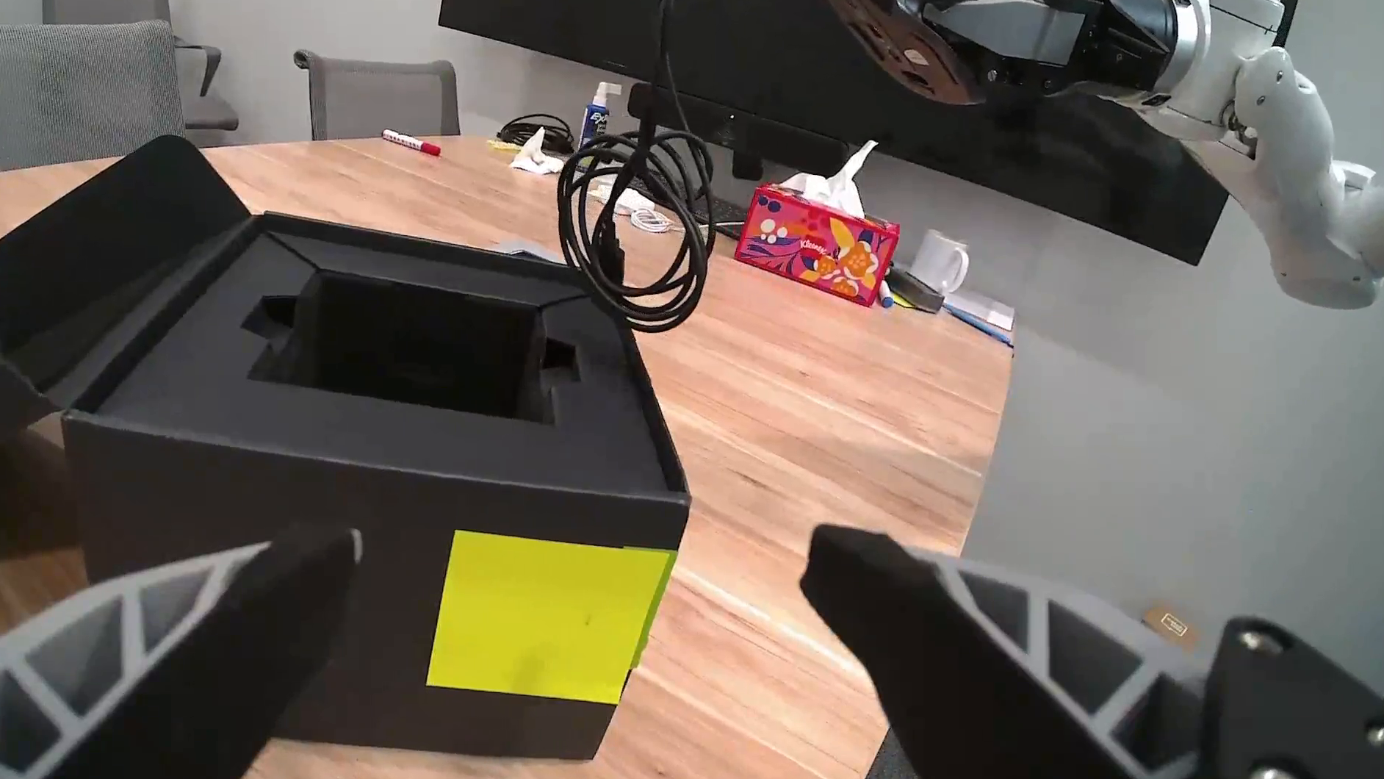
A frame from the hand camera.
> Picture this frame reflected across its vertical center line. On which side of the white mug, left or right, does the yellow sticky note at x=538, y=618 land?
right
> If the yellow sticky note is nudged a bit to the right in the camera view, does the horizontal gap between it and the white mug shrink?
yes
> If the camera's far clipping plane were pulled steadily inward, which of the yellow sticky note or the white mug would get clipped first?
the white mug
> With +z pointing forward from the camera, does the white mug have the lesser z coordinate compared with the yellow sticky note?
no
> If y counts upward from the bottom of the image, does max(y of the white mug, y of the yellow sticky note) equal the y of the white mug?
yes
